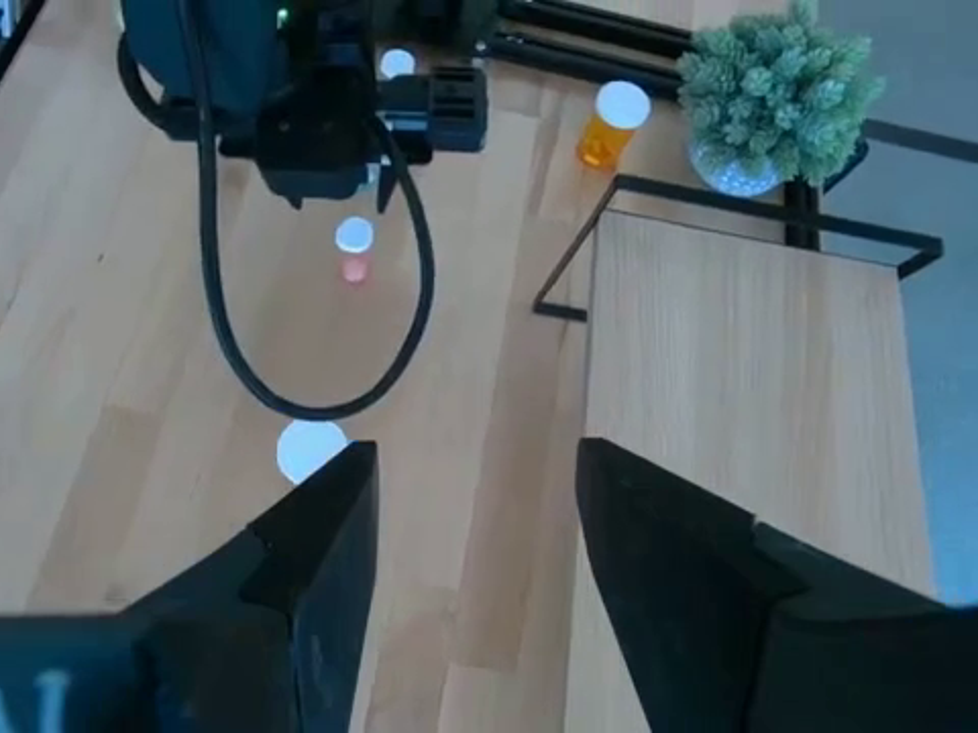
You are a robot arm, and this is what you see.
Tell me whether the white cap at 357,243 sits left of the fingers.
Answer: yes
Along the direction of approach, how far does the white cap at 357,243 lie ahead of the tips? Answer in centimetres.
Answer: 38.7
